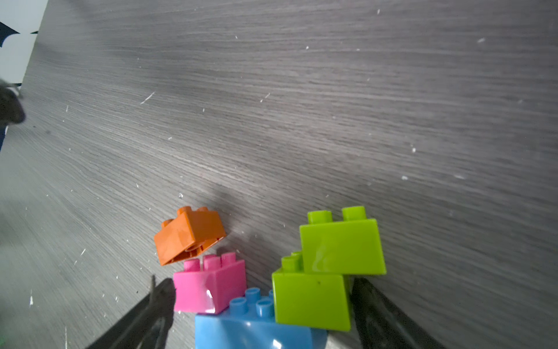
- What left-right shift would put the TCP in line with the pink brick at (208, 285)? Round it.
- My estimate is 4 cm left.
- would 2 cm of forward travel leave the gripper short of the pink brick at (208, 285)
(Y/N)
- N
